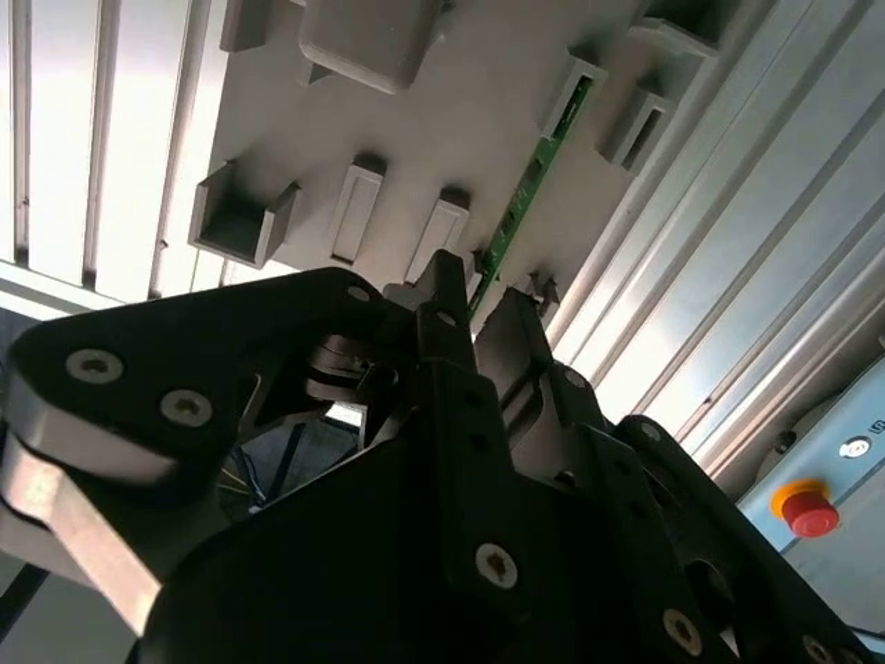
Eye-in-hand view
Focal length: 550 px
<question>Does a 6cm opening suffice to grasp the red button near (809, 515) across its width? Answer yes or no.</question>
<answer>Yes.</answer>
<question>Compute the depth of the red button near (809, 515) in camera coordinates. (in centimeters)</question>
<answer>Approximately 33.2cm.</answer>
